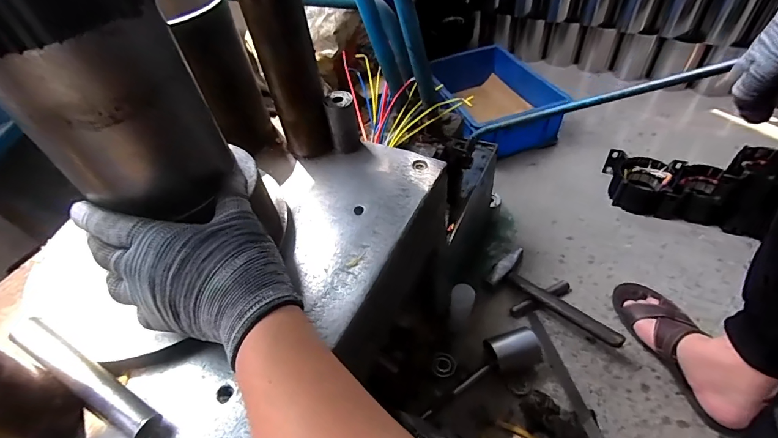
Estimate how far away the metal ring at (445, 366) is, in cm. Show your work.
Edges: (443, 352), (443, 378)
Actual span parallel to the image plane: about 4.9 cm
Apparent span = 378 - 352 = 26 px
Focal length: about 400 px
Distance from the camera = focal length * actual span / apparent span = 400 * 4.9 / 26 = 75.4 cm
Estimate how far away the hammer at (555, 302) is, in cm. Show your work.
Edges: (490, 271), (625, 339)
Actual span parallel to the image plane: about 31.2 cm
Apparent span = sqrt((625 - 490)^2 + (339 - 271)^2) = 151 px
Distance from the camera = focal length * actual span / apparent span = 400 * 31.2 / 151 = 82.6 cm
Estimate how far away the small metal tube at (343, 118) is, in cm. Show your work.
Edges: (336, 90), (350, 152)
Actual span parallel to the image plane: about 8.3 cm
Apparent span = sqrt((350 - 336)^2 + (152 - 90)^2) = 64 px
Distance from the camera = focal length * actual span / apparent span = 400 * 8.3 / 64 = 51.9 cm
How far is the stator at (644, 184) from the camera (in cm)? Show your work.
Edges: (602, 170), (674, 184)
Actual span parallel to the image plane: about 18.7 cm
Apparent span = sqrt((674 - 602)^2 + (184 - 170)^2) = 73 px
Distance from the camera = focal length * actual span / apparent span = 400 * 18.7 / 73 = 102.5 cm
